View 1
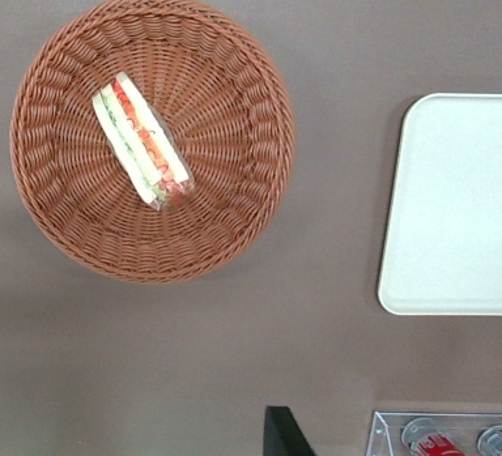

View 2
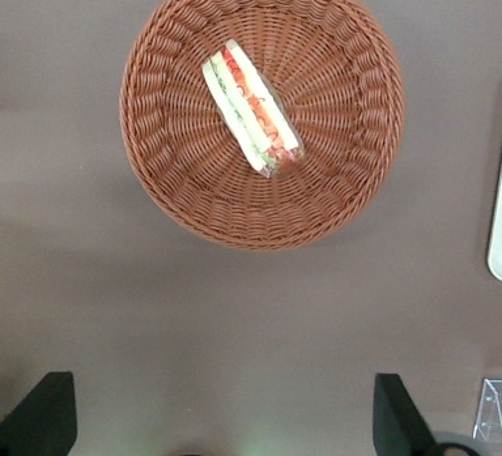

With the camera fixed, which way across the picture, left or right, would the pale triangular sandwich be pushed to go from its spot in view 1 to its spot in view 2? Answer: right
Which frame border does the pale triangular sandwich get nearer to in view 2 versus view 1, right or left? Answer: right
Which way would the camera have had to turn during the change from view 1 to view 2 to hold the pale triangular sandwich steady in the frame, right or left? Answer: right
